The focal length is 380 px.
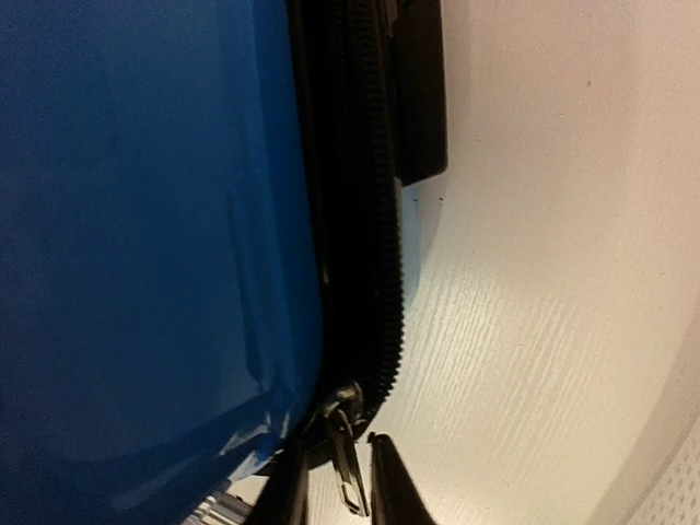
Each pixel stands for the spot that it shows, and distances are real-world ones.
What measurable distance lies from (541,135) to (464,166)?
43 mm

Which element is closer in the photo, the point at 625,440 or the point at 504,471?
the point at 625,440

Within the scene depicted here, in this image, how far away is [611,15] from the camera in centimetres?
12.6

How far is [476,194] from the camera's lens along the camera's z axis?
177 millimetres

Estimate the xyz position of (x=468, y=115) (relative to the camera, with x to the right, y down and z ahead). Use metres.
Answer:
(0.062, -0.073, 0.169)

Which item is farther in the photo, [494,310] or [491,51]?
[494,310]

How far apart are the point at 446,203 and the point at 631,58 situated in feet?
0.42

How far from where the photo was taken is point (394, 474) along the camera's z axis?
7.3 centimetres

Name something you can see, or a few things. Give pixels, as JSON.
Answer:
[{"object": "black zip band", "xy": [366, 219]}]

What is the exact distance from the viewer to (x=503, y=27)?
150mm

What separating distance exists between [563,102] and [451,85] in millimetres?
57

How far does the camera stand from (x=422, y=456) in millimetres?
224

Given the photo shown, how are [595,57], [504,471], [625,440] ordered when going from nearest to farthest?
[595,57] → [625,440] → [504,471]

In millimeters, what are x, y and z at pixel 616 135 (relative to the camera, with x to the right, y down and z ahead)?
(133, -62, 142)

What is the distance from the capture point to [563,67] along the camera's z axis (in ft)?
0.47

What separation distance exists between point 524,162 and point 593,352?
0.11 metres

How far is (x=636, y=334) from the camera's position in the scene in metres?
0.16

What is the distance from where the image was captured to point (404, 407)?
22.1 centimetres
